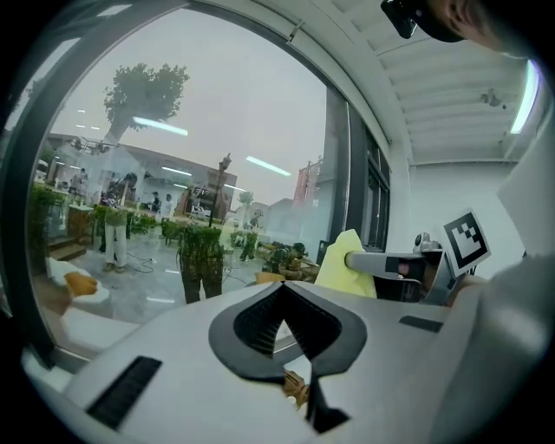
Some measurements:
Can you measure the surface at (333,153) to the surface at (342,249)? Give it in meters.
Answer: About 1.115 meters.
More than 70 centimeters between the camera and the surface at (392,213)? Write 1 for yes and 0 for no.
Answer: 1
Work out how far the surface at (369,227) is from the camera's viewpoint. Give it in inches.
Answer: Estimated at 45.0 inches.
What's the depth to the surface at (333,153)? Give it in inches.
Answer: The surface at (333,153) sits about 40.2 inches away.
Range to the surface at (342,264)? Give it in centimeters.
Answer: About 17.4 centimeters from the camera.
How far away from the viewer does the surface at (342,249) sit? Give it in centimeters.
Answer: I'd say 18.1 centimeters.
